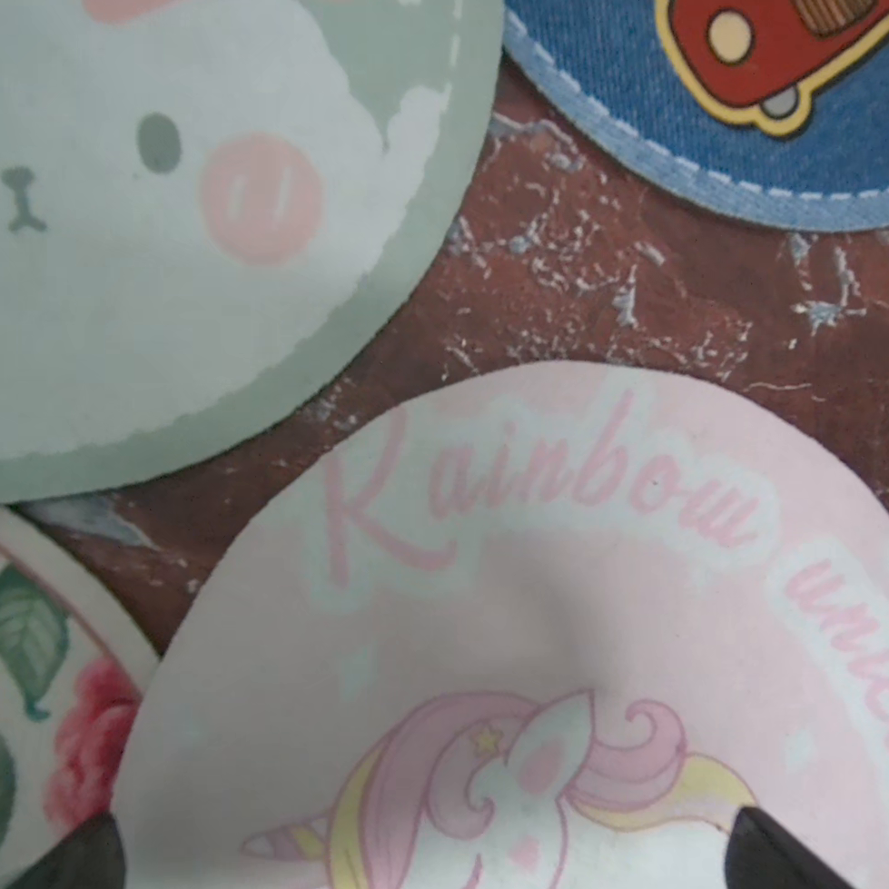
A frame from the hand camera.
end effector aim correction toward the bear-car coaster at (821, 89): Right 3.3 in, up 3.9 in.
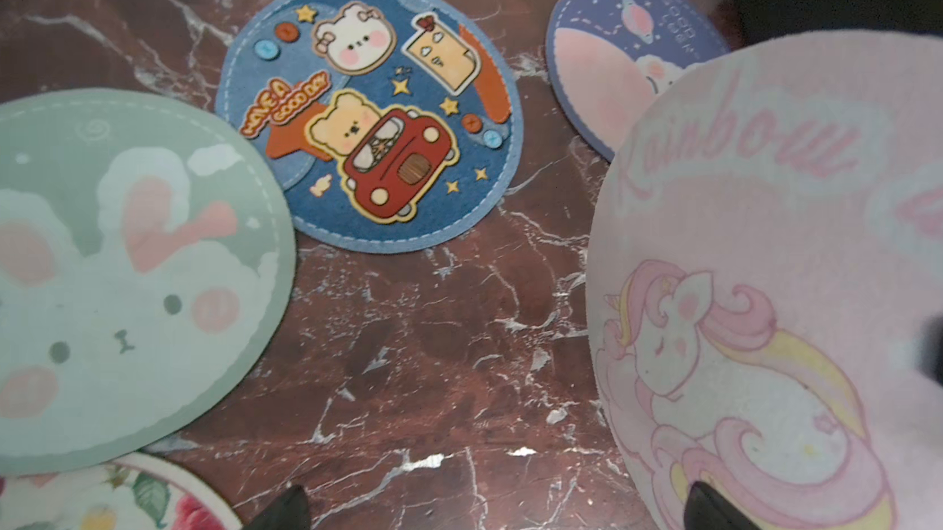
end effector aim correction toward the pink unicorn coaster at (819, 199): Right 3.1 in, up 2.5 in.
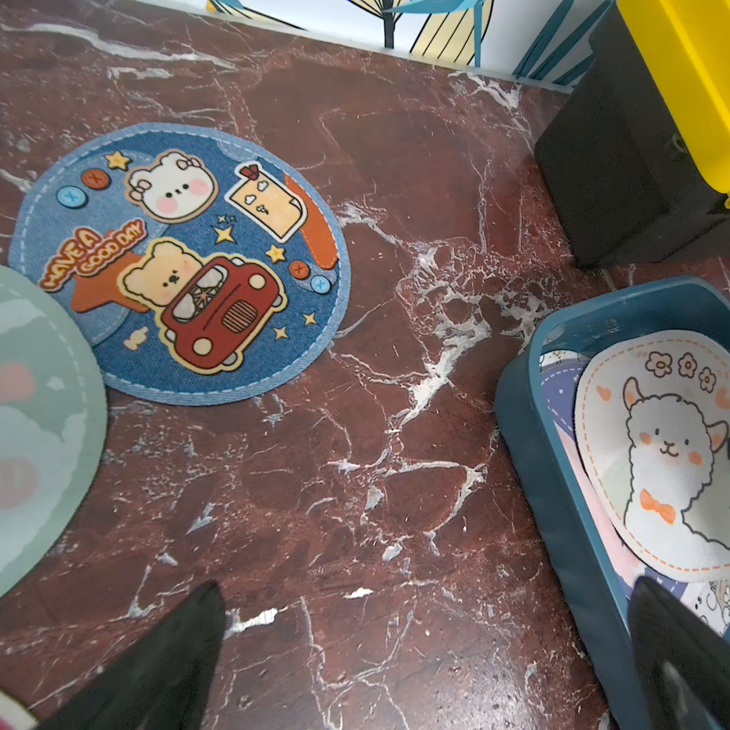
end effector aim correction toward the denim-blue coaster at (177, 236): Left 6.0 in, up 1.5 in.
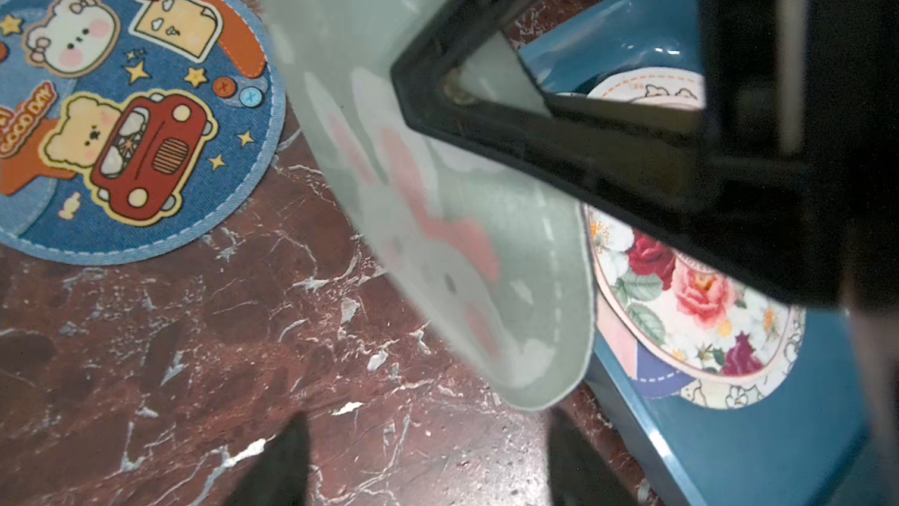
end effector aim correction toward the blue coaster at (102, 137): Left 7.3 in, up 0.6 in.
